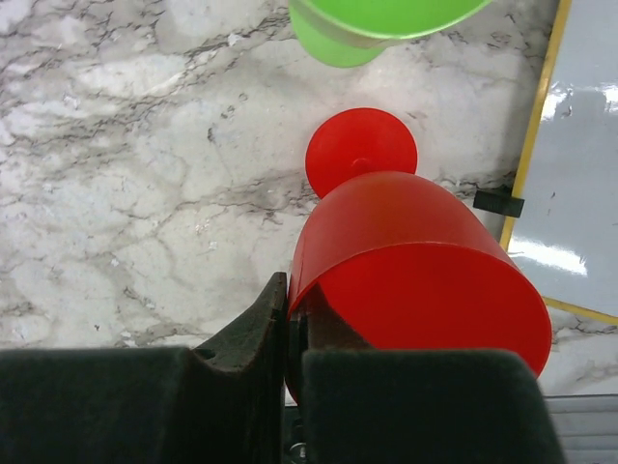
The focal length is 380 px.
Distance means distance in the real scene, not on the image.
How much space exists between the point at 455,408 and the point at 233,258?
0.927 feet

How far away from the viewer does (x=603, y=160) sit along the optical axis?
0.23 metres

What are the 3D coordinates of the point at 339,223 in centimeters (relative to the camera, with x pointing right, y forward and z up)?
(0.9, 11.8, 0.3)

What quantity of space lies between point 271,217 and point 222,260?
54mm

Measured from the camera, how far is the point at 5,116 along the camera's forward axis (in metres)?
0.27

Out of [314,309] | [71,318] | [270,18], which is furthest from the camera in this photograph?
[71,318]

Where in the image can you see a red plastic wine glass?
[415,271]

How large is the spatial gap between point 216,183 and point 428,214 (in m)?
0.20

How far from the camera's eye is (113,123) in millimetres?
269

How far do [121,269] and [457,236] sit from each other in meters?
0.28

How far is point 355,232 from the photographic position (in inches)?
4.24

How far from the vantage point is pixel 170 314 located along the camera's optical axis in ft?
1.05

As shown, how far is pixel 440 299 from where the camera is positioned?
15.2 centimetres

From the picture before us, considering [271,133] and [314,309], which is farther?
[271,133]

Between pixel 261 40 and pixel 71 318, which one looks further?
pixel 71 318

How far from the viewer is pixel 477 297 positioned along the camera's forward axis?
14.0cm

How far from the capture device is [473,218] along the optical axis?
11.9 centimetres

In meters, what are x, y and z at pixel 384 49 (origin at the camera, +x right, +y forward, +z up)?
(0.050, 0.255, 0.124)
